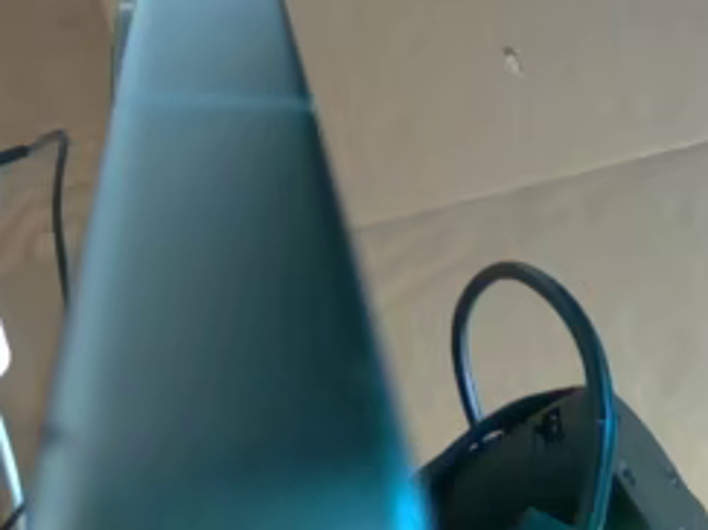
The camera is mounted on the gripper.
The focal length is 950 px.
Input: From this vantage point, how far off is point <7, 342>? Roughly is fine.
Output: Depth: 63 cm.
Input: Estimate how far from the lens point <575, 62> is. Roughly is fine.
Output: Close to 87 cm.
Input: Distance, point <7, 342> to point <595, 42>? Roughly is fine.
Output: I get 55 cm.
Input: Between point <374, 147> and point <566, 173>, what's the distance? Roughly is fine.
Output: I'd say 17 cm.
Input: Is point <595, 42> nearer than 200 cm to the camera or not? Yes or no?
Output: yes
Input: Is the camera more than 200 cm away from point <374, 147>? Yes or no?
Output: no
Input: Work out how far point <566, 173> is from the camera's viewpoint. Roughly is fine.
Output: I'd estimate 88 cm.
